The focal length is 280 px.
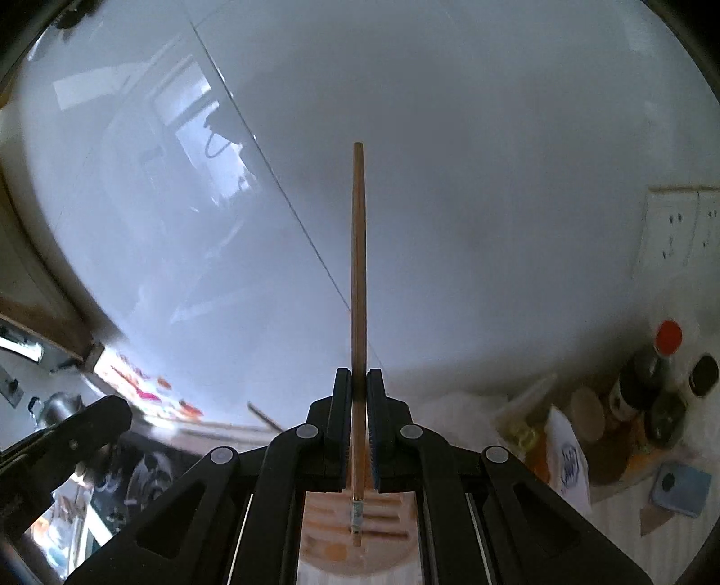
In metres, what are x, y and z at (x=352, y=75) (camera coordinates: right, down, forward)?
(-0.006, -0.137, 0.121)

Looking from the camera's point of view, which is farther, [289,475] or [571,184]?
[571,184]

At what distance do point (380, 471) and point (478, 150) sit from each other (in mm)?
174

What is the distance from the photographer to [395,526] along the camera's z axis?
5.24 inches

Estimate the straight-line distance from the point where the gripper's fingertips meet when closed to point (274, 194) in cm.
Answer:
13.9

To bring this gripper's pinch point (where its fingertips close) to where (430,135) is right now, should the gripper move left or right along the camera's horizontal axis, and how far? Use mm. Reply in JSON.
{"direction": "right", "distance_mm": 40}

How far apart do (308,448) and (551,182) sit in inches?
8.03

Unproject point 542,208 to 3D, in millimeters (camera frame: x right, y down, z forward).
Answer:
(125, -70, 156)

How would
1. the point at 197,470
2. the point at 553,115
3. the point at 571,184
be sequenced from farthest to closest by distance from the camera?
1. the point at 571,184
2. the point at 553,115
3. the point at 197,470

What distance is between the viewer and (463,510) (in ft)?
0.16

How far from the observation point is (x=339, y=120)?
14.1cm

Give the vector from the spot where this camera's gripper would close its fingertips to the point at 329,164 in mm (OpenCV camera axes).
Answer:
(-22, -128, 31)

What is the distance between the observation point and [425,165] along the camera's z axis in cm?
15.3

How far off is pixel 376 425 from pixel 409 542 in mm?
122

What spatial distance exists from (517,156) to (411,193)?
7.7 cm

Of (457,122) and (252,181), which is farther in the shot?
(252,181)

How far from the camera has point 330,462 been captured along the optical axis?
0.228 ft

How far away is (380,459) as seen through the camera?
7.1cm

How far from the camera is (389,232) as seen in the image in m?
0.19

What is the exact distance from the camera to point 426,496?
2.14 inches

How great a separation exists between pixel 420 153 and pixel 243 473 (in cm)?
17.8

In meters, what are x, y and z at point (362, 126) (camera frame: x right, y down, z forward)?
(0.000, -0.110, 0.142)

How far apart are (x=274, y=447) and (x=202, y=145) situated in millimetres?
201

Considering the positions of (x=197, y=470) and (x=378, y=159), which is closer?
(x=197, y=470)

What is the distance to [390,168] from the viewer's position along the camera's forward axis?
157 mm

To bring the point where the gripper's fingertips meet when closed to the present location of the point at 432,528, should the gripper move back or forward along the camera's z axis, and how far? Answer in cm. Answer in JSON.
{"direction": "back", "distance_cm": 8.4}

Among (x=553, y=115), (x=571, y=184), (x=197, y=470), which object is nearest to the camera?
(x=197, y=470)
